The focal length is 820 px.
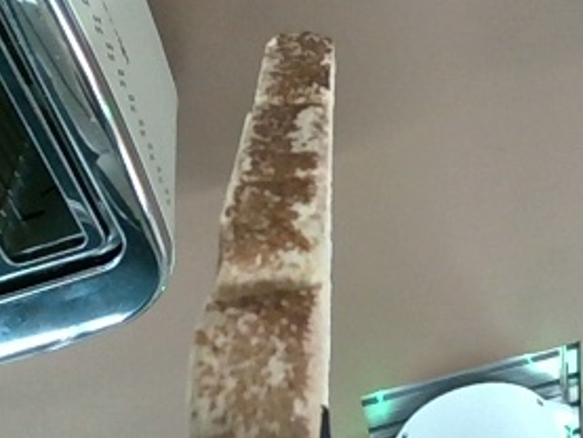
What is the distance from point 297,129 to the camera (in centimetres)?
17.0

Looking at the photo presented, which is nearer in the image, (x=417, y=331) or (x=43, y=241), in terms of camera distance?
(x=43, y=241)

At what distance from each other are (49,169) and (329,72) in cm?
18.3

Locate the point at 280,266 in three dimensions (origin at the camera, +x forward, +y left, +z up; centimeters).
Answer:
(13.9, 0.2, -0.8)

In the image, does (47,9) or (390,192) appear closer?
(47,9)

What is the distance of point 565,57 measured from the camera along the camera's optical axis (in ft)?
1.77

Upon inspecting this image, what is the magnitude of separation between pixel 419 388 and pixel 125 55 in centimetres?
45.3

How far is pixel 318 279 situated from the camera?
0.458 feet

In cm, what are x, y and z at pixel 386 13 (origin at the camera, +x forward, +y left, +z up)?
(50.5, -6.0, 13.0)

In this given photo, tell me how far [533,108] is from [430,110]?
75 millimetres

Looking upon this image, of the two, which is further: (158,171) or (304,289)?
(158,171)

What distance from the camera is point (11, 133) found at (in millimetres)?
347

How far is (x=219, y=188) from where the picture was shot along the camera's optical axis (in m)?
0.57

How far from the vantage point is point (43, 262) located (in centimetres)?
36.6

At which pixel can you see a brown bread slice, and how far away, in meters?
(262, 325), 0.129 meters

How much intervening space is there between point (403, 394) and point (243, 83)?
1.097ft

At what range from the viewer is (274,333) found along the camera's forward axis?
128 mm

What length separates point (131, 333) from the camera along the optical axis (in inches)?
25.21
